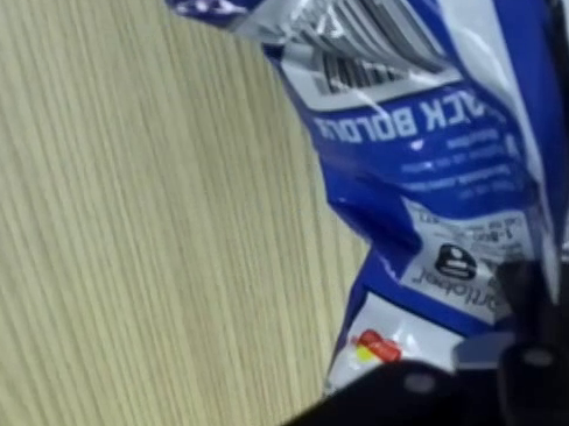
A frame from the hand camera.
Prompt: distance camera the surface at (x=147, y=14)
Response: 289 millimeters

Prompt: Distance of the surface at (x=294, y=119) from the lens?
Response: 301 millimeters

Prompt: How far apart, point to point, are the surface at (x=510, y=111) and the surface at (x=147, y=14)?
Response: 175 millimeters

Prompt: Q: distance between the surface at (x=185, y=312) and the surface at (x=58, y=123)?
Response: 85 millimeters

